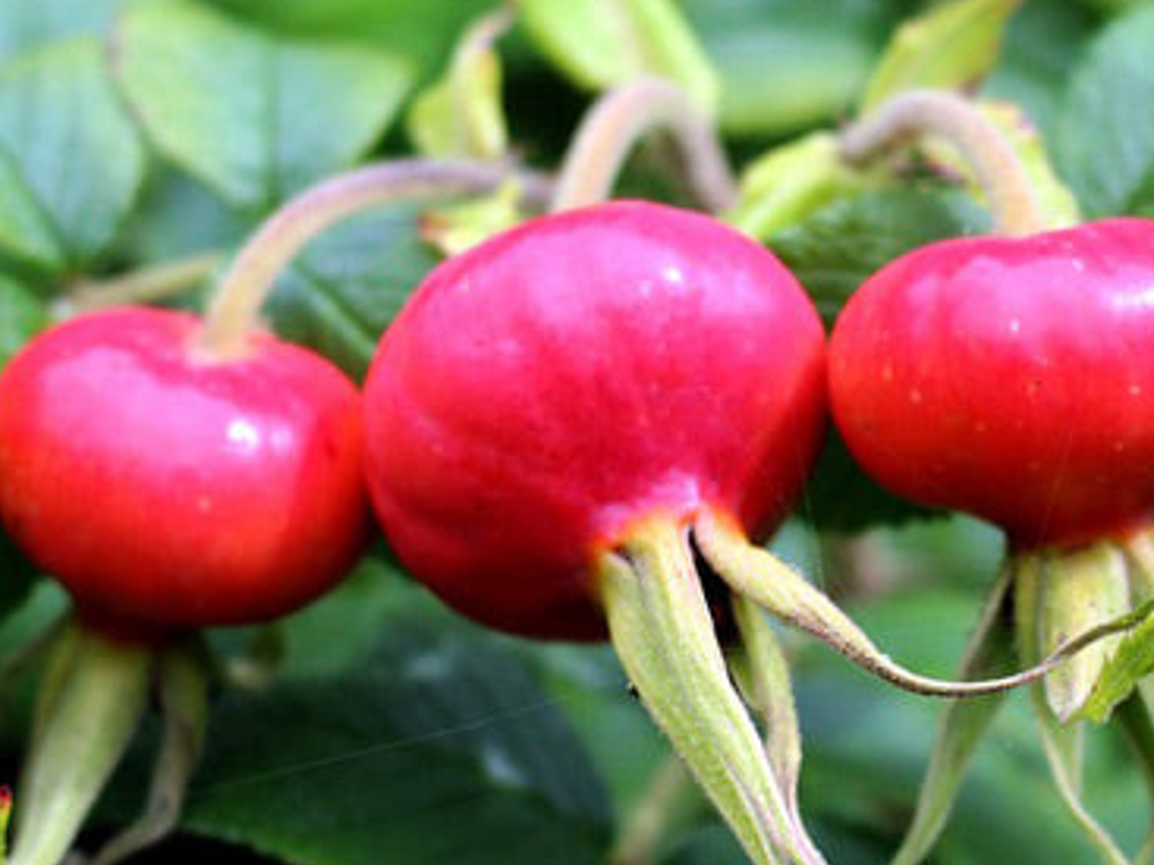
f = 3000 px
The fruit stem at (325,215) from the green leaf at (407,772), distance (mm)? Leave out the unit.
37

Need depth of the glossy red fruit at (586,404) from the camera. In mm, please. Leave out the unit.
146

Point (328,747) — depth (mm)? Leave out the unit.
186

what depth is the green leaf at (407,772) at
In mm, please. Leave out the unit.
187

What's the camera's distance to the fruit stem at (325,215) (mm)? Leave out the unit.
174

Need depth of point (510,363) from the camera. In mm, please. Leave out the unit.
146

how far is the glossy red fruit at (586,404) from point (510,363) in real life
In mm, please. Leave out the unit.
4

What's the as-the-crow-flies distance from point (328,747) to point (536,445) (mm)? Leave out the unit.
46

